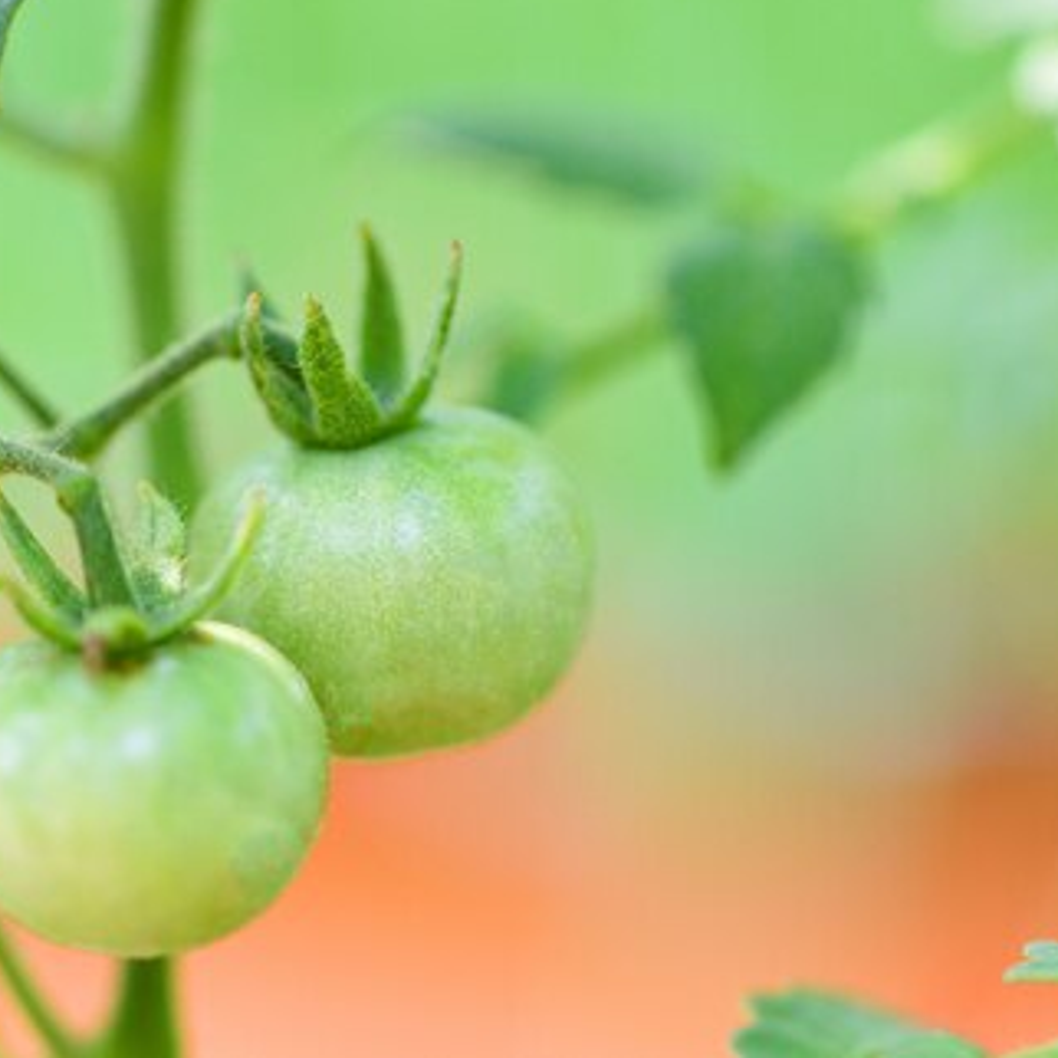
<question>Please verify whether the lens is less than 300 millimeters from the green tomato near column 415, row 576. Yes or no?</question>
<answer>No.</answer>
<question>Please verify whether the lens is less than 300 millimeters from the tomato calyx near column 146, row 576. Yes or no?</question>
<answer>No.</answer>
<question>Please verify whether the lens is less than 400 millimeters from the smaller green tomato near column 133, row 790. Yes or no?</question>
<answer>No.</answer>
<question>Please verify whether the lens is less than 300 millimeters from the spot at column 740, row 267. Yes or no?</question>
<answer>No.</answer>
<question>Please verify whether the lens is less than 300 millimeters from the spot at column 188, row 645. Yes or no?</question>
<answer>No.</answer>
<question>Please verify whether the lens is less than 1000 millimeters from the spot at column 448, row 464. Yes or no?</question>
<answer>Yes.</answer>
